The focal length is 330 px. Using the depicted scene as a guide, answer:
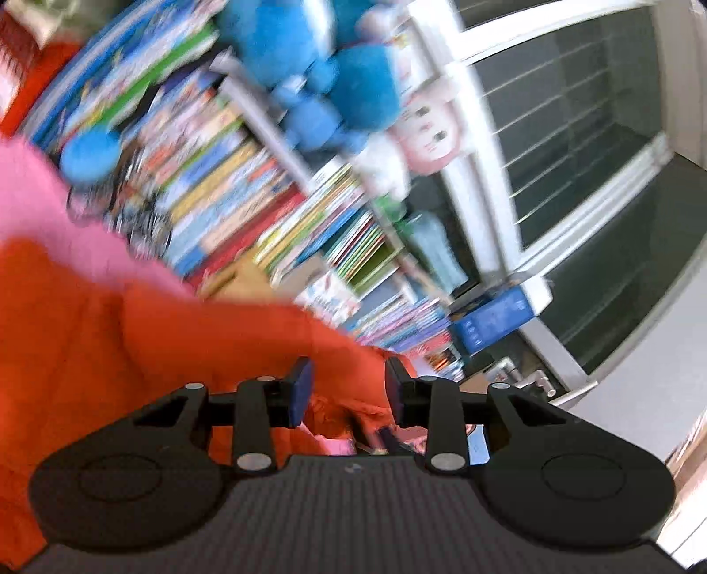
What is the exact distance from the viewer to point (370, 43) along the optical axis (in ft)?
1.12

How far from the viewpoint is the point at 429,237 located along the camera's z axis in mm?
670

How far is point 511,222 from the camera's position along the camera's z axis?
32.02 inches

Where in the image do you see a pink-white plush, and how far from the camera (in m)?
(424, 141), 0.512 m

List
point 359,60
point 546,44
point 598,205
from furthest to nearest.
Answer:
point 598,205
point 546,44
point 359,60

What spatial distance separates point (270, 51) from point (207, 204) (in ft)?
0.72

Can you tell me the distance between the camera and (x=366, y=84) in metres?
0.37

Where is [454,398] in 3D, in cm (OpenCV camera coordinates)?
(3.0, 3.3, 9.1)

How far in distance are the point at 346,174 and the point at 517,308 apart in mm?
536

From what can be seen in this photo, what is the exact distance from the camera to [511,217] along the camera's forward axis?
2.620 feet

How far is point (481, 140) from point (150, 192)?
64.3 centimetres

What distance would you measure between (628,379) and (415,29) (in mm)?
930

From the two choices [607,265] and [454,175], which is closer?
[454,175]

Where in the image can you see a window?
(597, 133)

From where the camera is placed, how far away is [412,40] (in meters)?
0.48

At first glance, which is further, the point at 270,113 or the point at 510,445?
the point at 270,113

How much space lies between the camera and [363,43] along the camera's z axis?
13.55 inches

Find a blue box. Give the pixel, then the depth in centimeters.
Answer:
(495, 318), 75.3 centimeters

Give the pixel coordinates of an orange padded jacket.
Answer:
(111, 353)

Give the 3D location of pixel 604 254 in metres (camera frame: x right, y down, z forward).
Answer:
(1.031, -0.134, 1.065)

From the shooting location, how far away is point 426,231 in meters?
0.67
